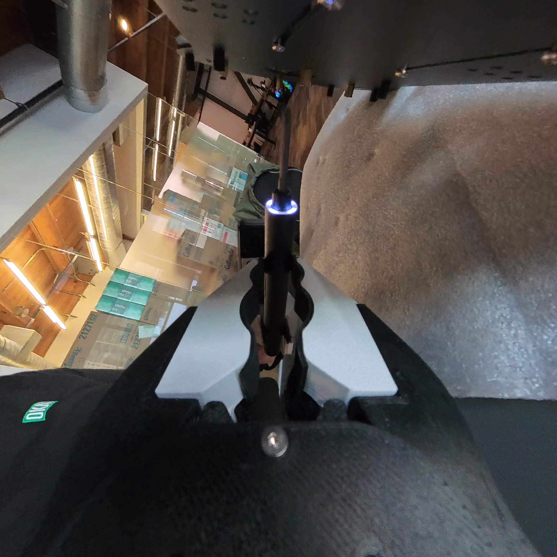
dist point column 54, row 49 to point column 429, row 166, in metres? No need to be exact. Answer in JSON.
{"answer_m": 4.37}
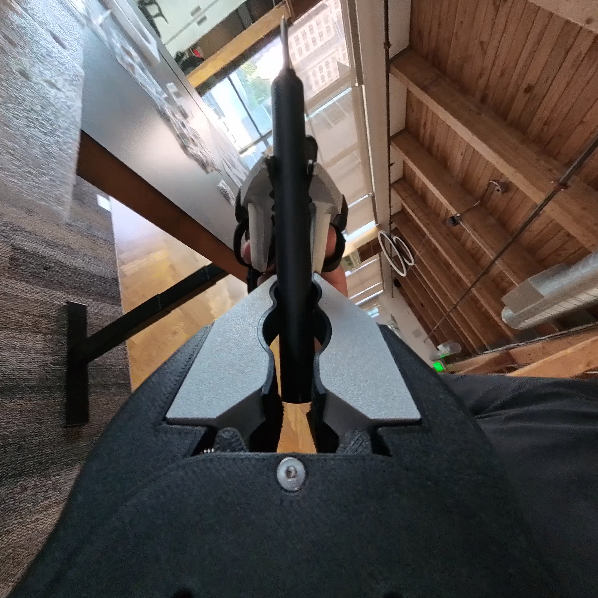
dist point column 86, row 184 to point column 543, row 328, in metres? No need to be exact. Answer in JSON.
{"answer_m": 5.30}
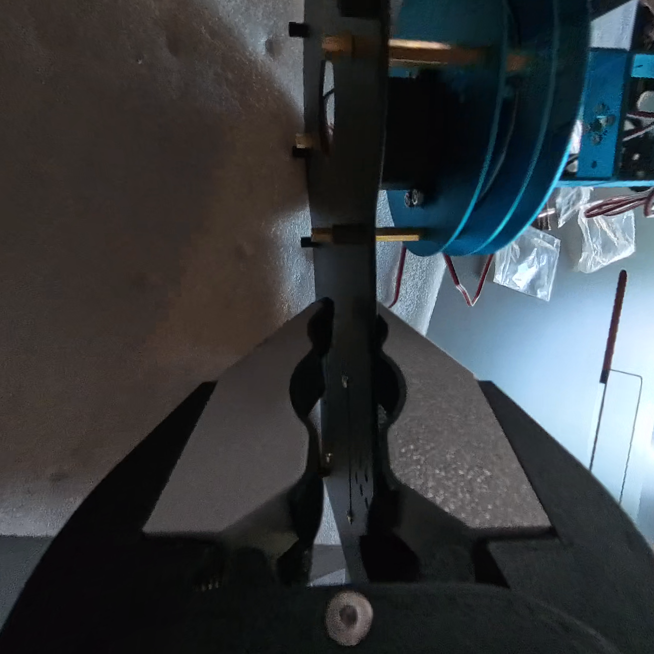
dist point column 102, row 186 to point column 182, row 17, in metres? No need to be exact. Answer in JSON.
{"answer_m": 0.09}
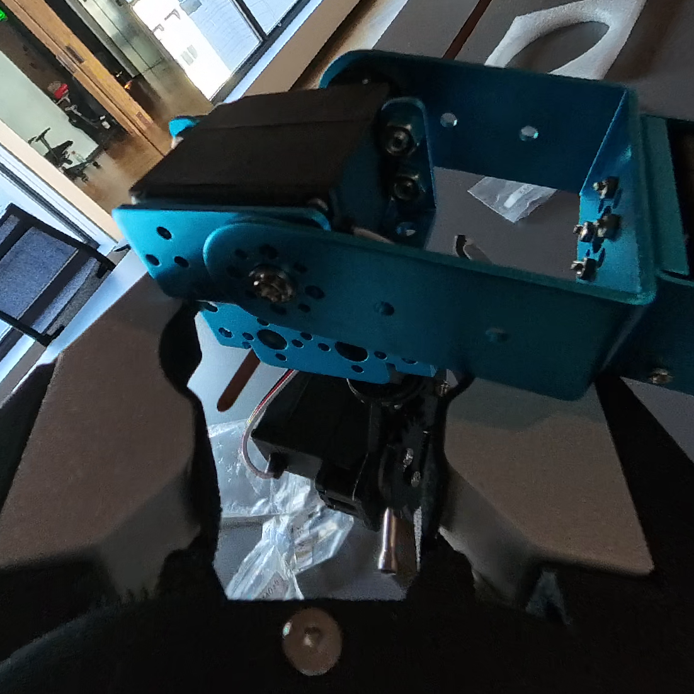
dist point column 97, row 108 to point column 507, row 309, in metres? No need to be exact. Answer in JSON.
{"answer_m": 3.43}
